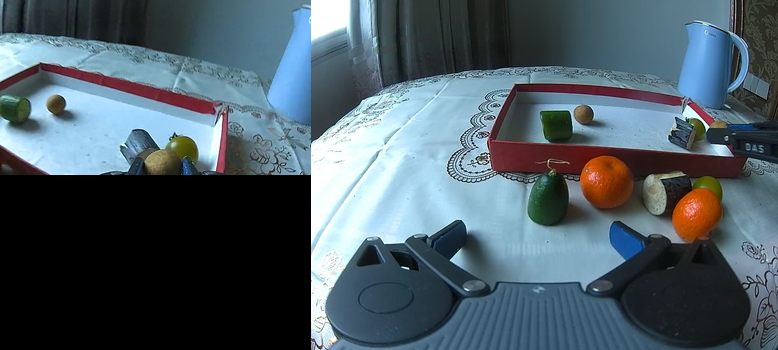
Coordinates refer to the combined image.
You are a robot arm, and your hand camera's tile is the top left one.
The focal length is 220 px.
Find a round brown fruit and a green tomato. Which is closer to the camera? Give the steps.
Round brown fruit: at (162, 168), depth: about 12.8 cm
Green tomato: at (183, 146), depth: about 21.5 cm
Depths: 12.8 < 21.5
Answer: round brown fruit
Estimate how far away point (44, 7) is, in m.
0.751
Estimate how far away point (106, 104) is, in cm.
31.2
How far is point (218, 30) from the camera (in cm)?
109.4
